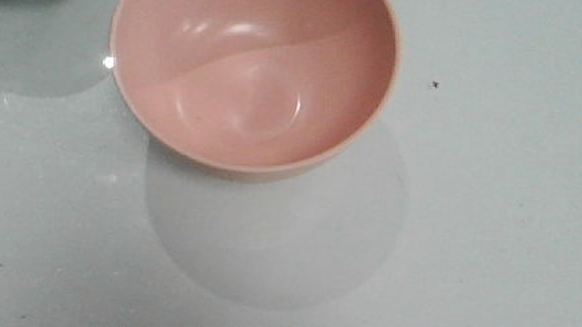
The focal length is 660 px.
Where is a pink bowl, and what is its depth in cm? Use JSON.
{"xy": [252, 44], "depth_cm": 34.7}
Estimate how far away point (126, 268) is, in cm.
32.8
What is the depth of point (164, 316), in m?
0.32
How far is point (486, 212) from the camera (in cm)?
33.4
